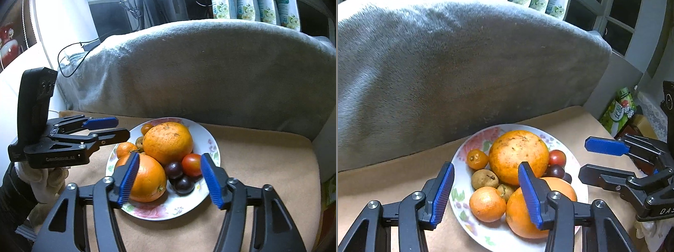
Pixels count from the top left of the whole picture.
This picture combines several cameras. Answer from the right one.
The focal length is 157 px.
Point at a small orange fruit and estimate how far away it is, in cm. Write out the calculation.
Position in the image: (477, 158)
Opposite edges: (467, 154), (486, 165)
Size in pixels = sqrt((486 - 467)**2 + (165 - 154)**2) = 22 px
Real size ~ 2.5 cm
Depth = focal length * real size / size in pixels = 157 * 2.5 / 22 = 17.8 cm
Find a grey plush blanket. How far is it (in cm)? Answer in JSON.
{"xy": [438, 70], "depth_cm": 12.5}
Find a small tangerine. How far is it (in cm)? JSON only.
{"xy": [487, 204], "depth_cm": 12.9}
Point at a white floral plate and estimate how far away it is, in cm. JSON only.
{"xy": [515, 248], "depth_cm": 11.6}
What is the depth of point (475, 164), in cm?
17.2
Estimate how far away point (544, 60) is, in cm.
18.9
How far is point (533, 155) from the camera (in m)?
0.158
